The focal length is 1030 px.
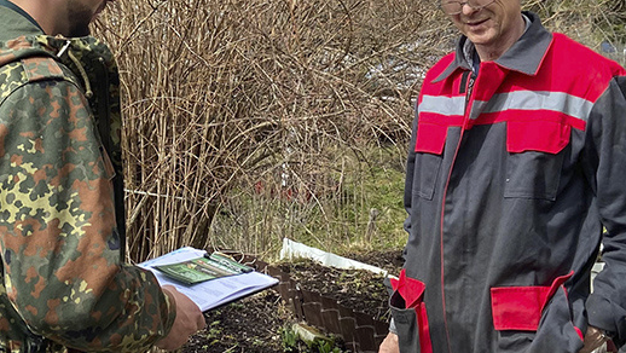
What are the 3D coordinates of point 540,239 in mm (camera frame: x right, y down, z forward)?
(491, 135, 2361)

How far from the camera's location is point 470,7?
8.02ft

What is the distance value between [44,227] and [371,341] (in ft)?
9.88

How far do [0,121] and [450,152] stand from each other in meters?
1.27

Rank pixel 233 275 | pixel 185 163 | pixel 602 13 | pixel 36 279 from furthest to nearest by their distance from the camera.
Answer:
1. pixel 602 13
2. pixel 185 163
3. pixel 233 275
4. pixel 36 279

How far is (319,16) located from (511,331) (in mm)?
2261

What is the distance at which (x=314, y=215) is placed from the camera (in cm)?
752

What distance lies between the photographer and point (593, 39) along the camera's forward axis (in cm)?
1323

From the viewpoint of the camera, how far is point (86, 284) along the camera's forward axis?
1.46 m

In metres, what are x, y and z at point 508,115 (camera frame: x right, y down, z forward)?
(0.43, -0.14, 2.38)

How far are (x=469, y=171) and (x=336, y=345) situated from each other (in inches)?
94.8

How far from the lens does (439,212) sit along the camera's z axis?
8.16ft

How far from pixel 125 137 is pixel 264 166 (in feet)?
2.07

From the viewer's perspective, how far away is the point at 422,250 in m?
2.55

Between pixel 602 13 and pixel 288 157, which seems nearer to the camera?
pixel 288 157

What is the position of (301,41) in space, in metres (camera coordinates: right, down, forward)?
(-0.05, -0.55, 4.23)

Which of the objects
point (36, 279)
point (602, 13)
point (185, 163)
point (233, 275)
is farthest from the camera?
point (602, 13)

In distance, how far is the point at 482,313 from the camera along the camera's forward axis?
240 centimetres

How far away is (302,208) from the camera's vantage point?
6.05 metres

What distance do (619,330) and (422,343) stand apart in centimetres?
45

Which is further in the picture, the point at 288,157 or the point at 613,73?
the point at 288,157

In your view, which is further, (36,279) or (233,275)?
(233,275)

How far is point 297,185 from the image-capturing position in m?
4.35
